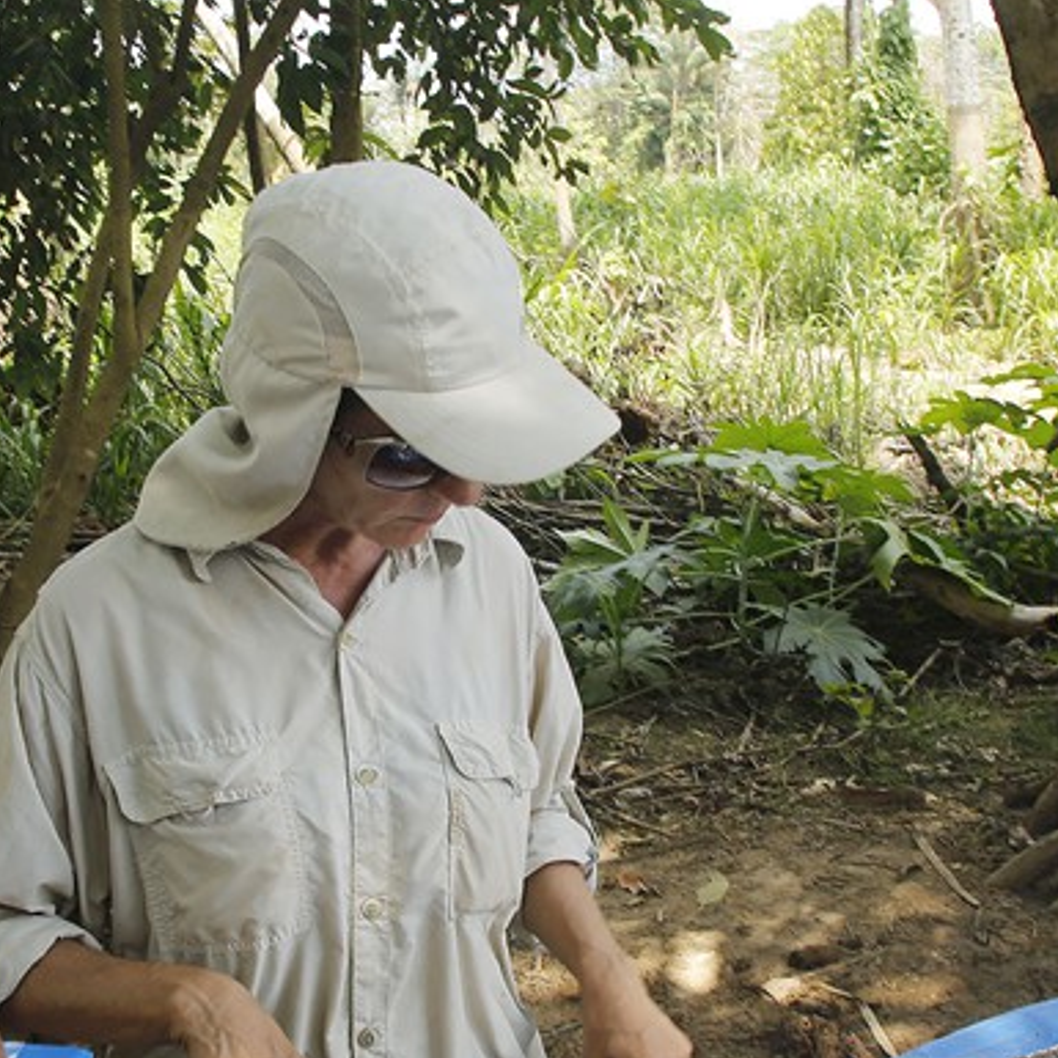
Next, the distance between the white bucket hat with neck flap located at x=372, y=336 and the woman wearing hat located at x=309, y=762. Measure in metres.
Approximately 0.31 m.
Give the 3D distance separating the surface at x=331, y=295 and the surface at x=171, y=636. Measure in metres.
Approximately 0.27 m.
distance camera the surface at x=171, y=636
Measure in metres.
Approximately 1.41 m.
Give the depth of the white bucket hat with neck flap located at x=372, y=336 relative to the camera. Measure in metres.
Approximately 1.31 m.
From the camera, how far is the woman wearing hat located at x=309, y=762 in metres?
Approximately 1.41 m.
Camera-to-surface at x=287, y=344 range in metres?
Approximately 1.34 m.
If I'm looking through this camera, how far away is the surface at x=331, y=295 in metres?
Approximately 1.32 m.
